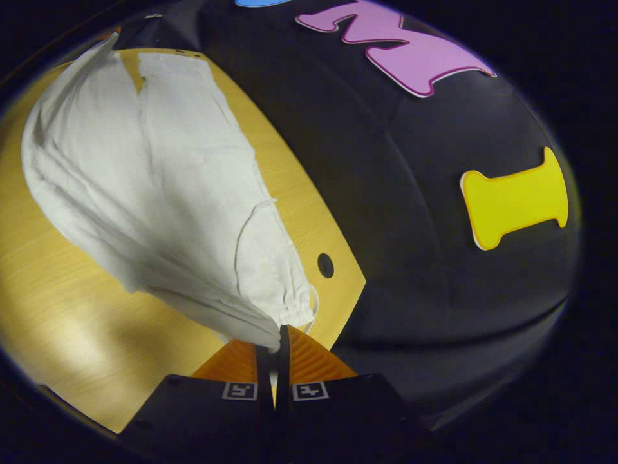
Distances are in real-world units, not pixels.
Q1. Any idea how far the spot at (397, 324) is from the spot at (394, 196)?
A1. The spot at (397, 324) and the spot at (394, 196) are 14.5 in apart.

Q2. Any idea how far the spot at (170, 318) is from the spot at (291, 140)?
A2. The spot at (170, 318) and the spot at (291, 140) are 17.2 in apart.

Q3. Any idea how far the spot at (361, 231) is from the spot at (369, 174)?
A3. The spot at (361, 231) and the spot at (369, 174) are 5.6 in apart.

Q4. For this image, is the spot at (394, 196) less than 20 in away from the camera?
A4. yes

